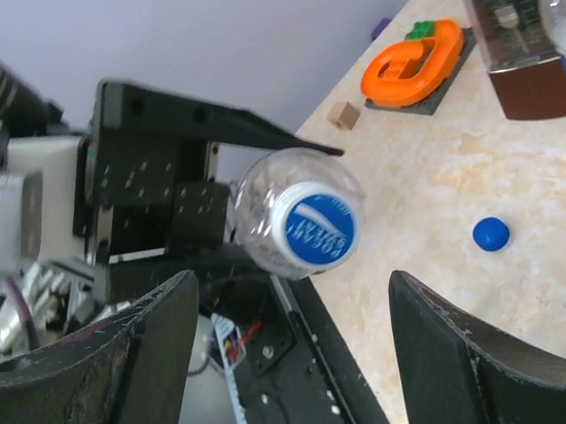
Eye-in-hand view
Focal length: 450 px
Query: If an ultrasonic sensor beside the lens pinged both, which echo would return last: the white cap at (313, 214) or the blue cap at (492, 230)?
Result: the blue cap
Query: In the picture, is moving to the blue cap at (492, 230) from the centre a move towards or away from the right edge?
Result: towards
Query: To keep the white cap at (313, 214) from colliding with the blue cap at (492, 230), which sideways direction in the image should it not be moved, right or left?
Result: right
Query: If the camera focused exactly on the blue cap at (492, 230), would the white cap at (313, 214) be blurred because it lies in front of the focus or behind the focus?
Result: in front of the focus
